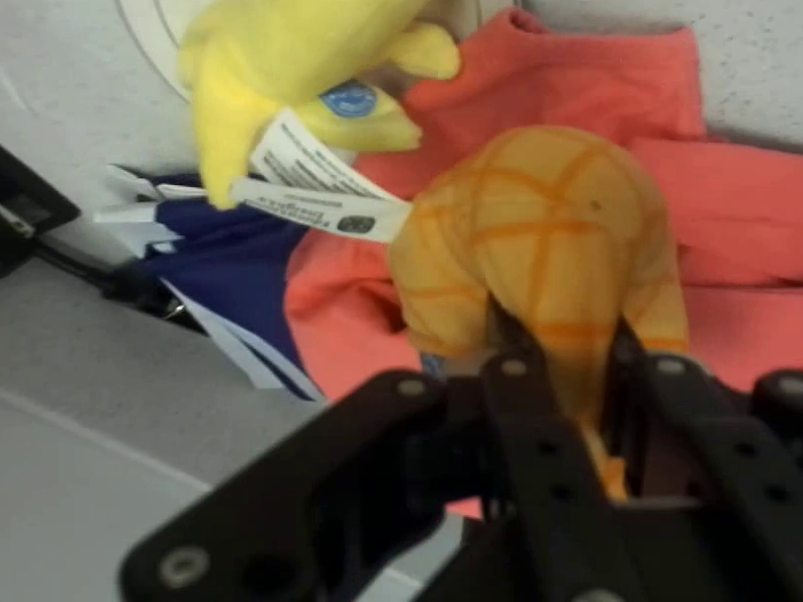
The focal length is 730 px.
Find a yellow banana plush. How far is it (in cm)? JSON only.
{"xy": [327, 0], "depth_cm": 21.9}
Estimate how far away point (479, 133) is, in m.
0.295
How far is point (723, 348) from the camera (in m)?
0.296
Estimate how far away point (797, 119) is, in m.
0.289
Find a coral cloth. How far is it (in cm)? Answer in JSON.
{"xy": [762, 216], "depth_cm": 28.7}
